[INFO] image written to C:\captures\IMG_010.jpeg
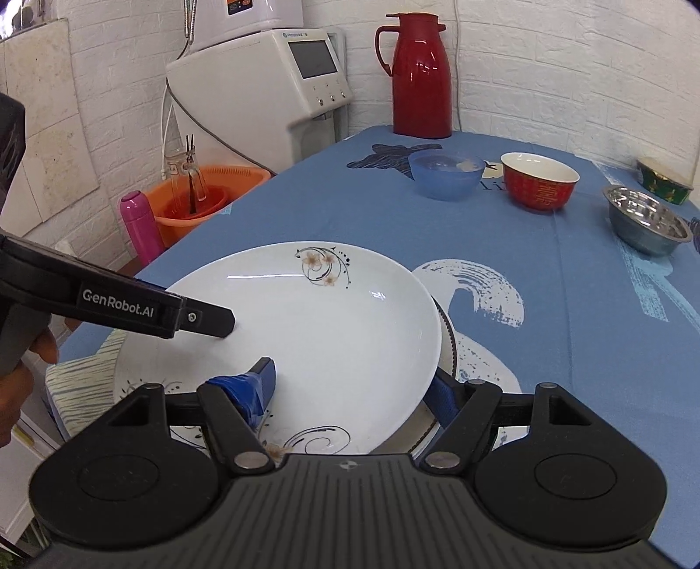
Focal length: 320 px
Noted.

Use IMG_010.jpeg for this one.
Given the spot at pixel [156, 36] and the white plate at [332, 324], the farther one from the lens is the spot at pixel [156, 36].
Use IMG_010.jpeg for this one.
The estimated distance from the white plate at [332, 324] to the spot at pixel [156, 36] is 1.063 meters.
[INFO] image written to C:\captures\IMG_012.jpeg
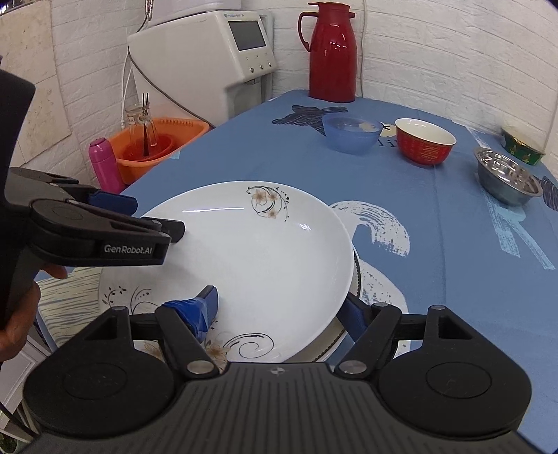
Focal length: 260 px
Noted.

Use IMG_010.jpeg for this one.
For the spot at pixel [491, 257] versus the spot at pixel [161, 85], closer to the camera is the spot at pixel [491, 257].
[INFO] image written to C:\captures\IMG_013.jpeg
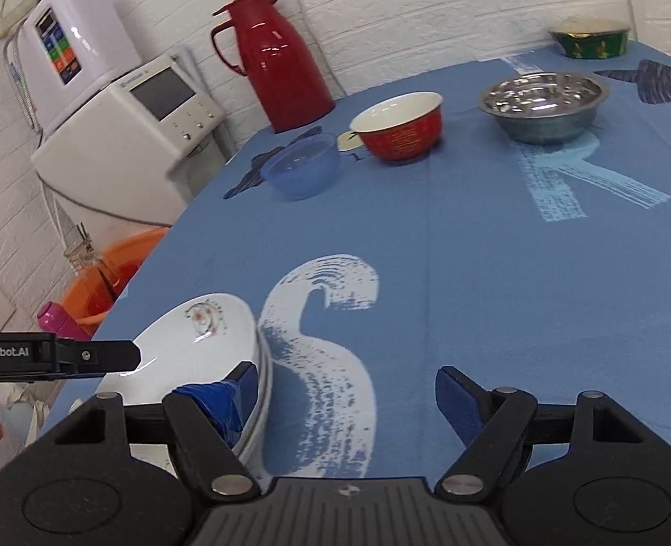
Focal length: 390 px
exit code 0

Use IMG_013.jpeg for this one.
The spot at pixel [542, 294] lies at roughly 0.222 meters from the camera.
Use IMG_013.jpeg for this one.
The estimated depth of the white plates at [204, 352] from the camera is 0.264 meters.
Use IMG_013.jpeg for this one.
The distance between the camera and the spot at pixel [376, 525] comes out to 0.047 meters.
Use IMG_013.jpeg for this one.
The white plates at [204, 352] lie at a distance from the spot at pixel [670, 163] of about 0.420 meters.
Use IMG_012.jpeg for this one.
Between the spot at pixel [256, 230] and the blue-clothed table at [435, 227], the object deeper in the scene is the blue-clothed table at [435, 227].
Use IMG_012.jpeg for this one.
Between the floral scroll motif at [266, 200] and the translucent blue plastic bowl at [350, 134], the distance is 0.236 meters.
